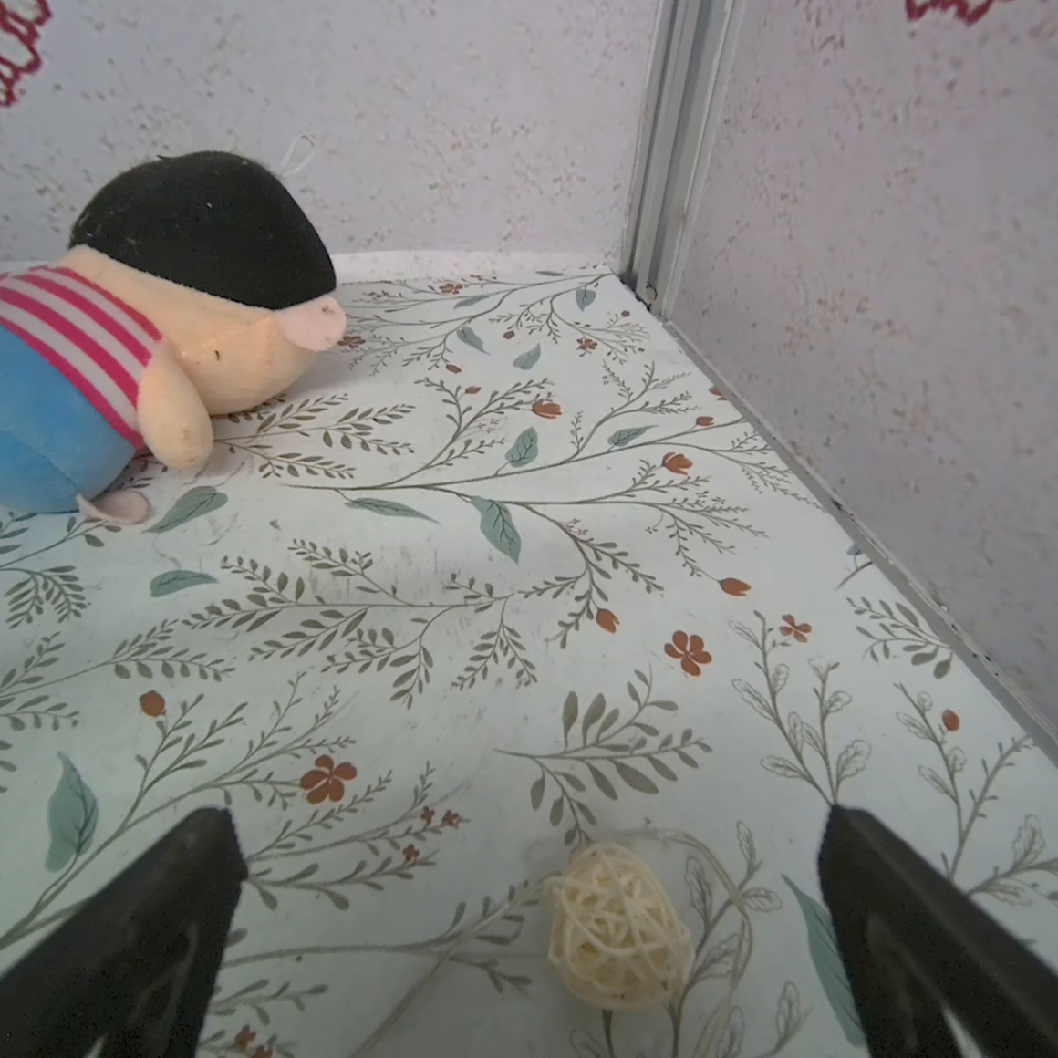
1. If the cream ball and the striped plush doll were each laid flat in a case, which would need the longer case, the cream ball or the striped plush doll?
A: the cream ball B: the striped plush doll
B: the striped plush doll
2. If a flash went off at the camera, which object would its light reach first, the striped plush doll or the cream ball?
A: the striped plush doll B: the cream ball
B: the cream ball
3. After a horizontal mirror of the image, is the cream ball found to the left or right of the striped plush doll?
A: left B: right
A: left
4. Suppose a person claims the striped plush doll is farther from the lens than the cream ball. Is that person right or wrong?
A: right B: wrong
A: right
5. Which way does the cream ball slide in the picture if it's pulled toward the striped plush doll, left or right?
A: right B: left
B: left
6. Suppose a drawer is sized exactly for the cream ball. Could the striped plush doll go in it?
A: yes B: no
B: no
